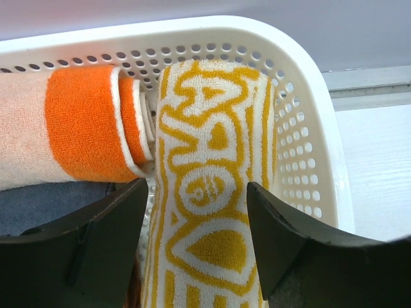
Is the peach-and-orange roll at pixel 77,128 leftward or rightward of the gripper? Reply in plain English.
Left, no doubt.

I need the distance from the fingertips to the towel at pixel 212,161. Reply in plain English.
My estimate: 1.8 cm.

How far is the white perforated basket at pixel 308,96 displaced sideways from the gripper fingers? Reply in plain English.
For the white perforated basket at pixel 308,96: 7.3 cm right.

